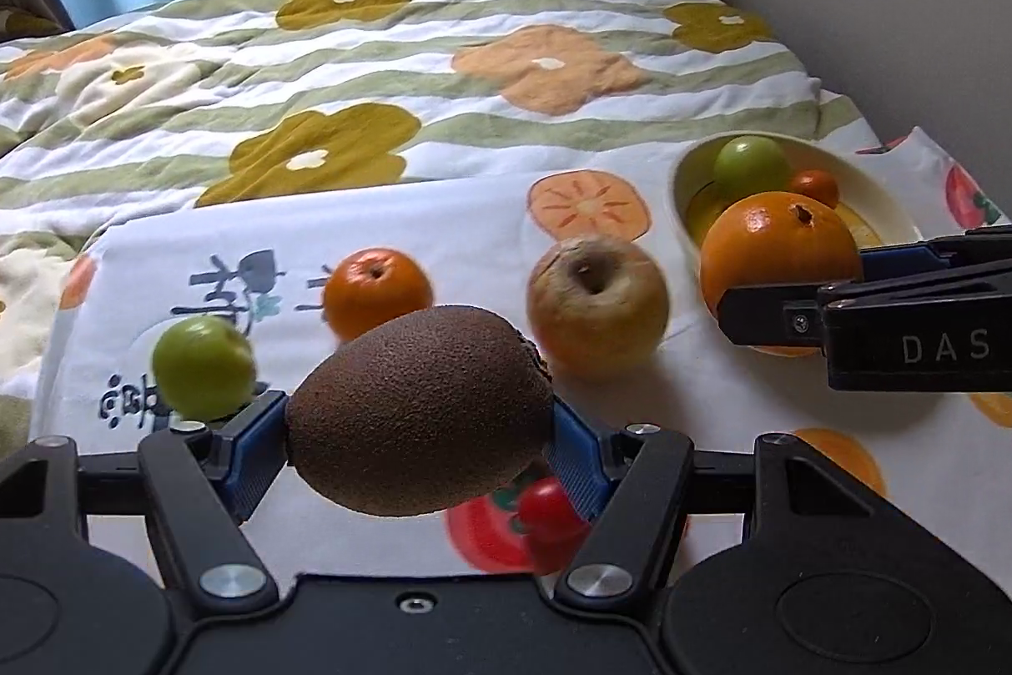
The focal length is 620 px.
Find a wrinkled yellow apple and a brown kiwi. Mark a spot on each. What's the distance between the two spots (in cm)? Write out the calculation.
Wrinkled yellow apple: at (596, 304), depth ≈ 27.6 cm
Brown kiwi: at (418, 417), depth ≈ 12.4 cm
Difference in the image plane ≈ 8.3 cm
Depth difference = 27.6 - 12.4 = 15.2 cm
Total distance = sqrt(difference in the image plane^2 + depth difference^2) = sqrt(8.3^2 + 15.2^2) = 17.3 cm
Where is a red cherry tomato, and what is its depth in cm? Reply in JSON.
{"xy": [549, 512], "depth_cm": 24.1}
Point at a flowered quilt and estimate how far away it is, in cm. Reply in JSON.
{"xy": [343, 83], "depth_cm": 89.8}
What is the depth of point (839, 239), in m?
0.170
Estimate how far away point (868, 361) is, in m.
0.108
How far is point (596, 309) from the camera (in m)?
0.275
